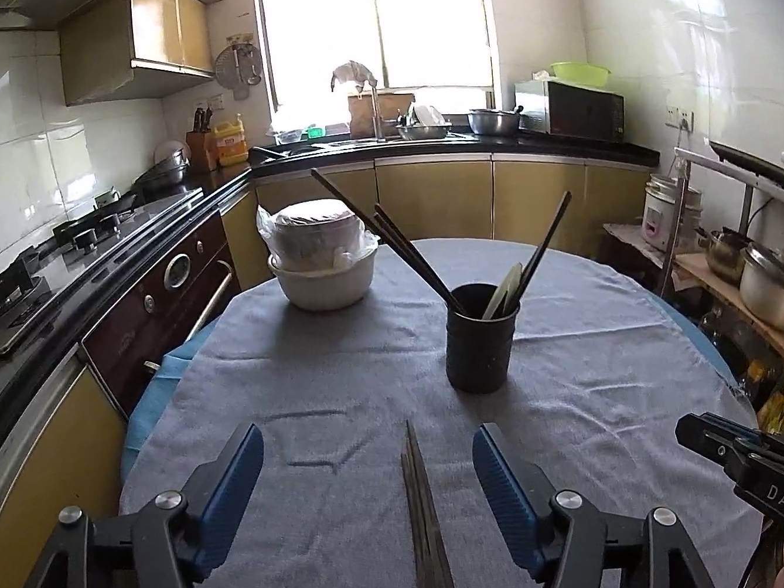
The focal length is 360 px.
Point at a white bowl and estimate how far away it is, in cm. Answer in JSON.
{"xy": [312, 291], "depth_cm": 54.5}
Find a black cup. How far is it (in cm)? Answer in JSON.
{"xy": [477, 346], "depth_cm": 36.3}
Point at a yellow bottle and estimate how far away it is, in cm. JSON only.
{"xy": [230, 135], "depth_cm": 143.8}
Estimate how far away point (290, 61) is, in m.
1.376
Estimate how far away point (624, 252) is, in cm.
112.0
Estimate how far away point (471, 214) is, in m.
1.243
